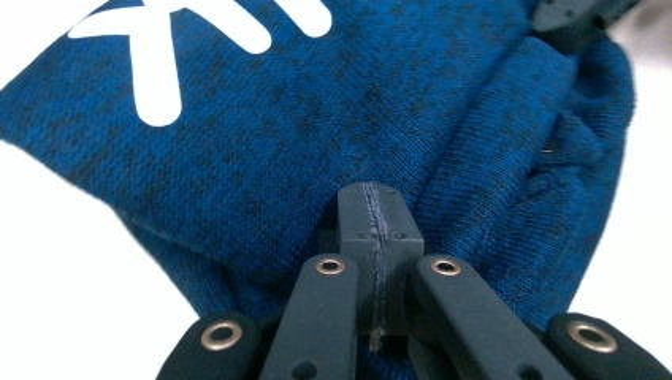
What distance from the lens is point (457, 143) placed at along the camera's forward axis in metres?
0.134

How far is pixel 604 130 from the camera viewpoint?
0.456ft

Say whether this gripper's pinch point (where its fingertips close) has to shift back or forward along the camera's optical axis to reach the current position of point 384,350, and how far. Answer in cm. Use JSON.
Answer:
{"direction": "back", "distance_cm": 2.8}

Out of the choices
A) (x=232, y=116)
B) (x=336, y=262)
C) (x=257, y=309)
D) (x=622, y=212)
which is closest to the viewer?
(x=336, y=262)

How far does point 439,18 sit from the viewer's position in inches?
5.84

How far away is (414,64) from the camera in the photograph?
140 mm

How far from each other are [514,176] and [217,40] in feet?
0.398

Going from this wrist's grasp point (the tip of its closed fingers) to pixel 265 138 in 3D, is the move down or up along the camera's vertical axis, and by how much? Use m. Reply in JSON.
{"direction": "up", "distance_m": 0.026}

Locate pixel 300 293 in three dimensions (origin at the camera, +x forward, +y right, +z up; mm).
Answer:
(63, -7, -19)

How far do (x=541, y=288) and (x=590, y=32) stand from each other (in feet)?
0.377

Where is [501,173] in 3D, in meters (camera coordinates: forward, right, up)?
(0.127, 0.061, 0.006)

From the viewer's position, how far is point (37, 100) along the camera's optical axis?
0.109 meters

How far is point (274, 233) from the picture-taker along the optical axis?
0.334 ft

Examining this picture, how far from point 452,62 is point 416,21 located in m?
0.024

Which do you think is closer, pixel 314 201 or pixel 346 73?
pixel 314 201

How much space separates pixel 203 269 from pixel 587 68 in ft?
0.590

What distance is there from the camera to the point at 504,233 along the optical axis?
0.412 ft

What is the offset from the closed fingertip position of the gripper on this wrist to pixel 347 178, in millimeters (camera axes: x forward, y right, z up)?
(7, -5, 12)

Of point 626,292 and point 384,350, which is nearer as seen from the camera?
point 384,350

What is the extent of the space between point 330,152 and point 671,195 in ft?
0.480

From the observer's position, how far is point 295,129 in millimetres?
127

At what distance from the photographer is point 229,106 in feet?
0.396

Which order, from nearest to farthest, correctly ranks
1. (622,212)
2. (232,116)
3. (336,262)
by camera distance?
(336,262)
(232,116)
(622,212)

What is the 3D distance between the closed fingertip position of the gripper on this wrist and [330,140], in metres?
0.034

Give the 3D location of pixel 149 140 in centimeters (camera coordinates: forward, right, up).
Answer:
(11.0, -6.0, 1.6)

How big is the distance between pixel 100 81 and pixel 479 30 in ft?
0.489
